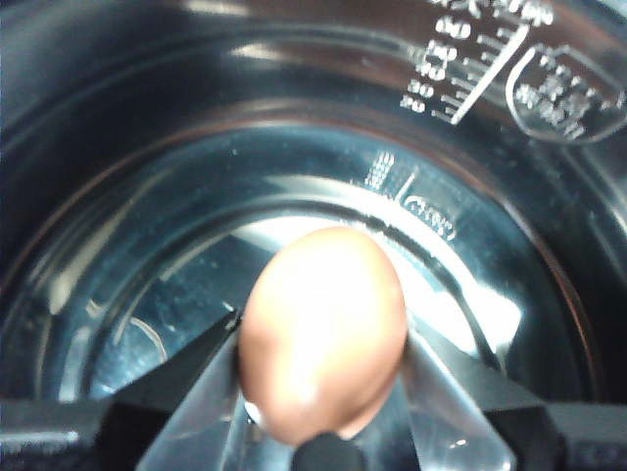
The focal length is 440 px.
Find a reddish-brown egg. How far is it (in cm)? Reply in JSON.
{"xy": [323, 325], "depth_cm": 10.1}
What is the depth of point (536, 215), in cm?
13.3
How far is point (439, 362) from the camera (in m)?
0.100
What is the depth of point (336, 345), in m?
0.100
